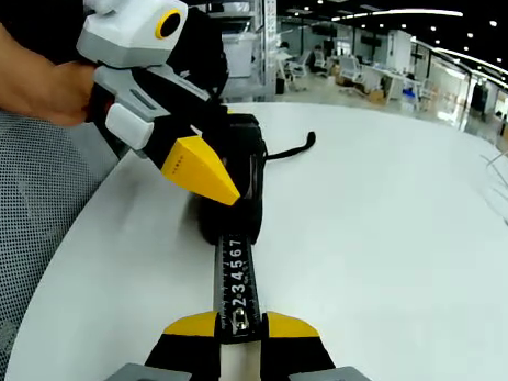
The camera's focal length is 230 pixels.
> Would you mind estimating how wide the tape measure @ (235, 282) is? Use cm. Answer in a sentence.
That'd be about 2.5 centimetres.
